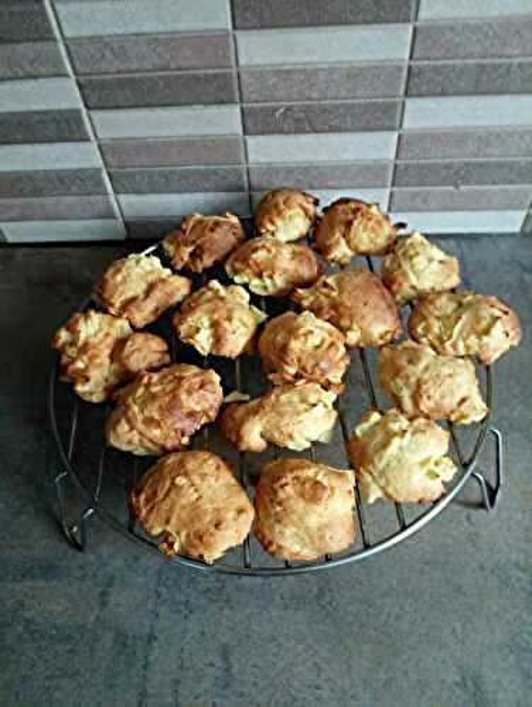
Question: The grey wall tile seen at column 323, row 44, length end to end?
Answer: 121 mm

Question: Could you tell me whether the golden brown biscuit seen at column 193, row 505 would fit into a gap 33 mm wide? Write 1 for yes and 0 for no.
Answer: 0

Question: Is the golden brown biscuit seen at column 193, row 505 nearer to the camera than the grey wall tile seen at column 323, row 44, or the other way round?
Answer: The golden brown biscuit

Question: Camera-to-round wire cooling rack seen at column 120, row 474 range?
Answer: 608 mm

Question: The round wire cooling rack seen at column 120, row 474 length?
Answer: 329 mm

